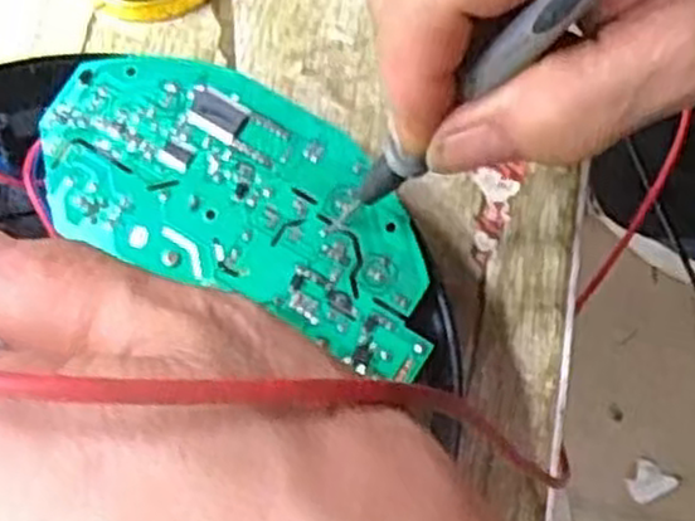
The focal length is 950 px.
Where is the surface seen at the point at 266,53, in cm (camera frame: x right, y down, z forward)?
(-3.1, -7.8, 35.6)

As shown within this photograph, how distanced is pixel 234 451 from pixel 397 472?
0.077 ft

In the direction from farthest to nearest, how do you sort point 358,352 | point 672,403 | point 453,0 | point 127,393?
point 672,403 > point 358,352 > point 453,0 > point 127,393

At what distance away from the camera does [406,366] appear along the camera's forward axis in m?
0.278

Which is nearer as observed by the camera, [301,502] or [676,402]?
[301,502]

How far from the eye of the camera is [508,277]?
32.3 centimetres

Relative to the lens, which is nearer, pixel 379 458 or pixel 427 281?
pixel 379 458

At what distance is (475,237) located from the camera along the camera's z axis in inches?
12.97

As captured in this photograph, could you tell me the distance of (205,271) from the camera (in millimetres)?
291

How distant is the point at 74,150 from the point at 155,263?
0.047 metres

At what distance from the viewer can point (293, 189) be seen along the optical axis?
29.4cm

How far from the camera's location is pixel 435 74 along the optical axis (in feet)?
0.729

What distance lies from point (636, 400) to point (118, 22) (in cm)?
56.7

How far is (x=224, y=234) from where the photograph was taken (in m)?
0.293

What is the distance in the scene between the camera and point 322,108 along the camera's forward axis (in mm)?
347

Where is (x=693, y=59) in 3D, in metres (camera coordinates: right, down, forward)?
(0.078, -0.045, 0.216)

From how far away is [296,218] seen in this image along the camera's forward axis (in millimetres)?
292

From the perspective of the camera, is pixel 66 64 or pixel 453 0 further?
pixel 66 64

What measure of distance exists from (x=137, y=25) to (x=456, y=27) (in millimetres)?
186

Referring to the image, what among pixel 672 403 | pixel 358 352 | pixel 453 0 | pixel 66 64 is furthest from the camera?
pixel 672 403

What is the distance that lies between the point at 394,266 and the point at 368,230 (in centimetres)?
1.4

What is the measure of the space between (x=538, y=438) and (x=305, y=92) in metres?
0.148

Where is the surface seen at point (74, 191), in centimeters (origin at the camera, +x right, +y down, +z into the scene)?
(-8.7, -2.2, 30.0)
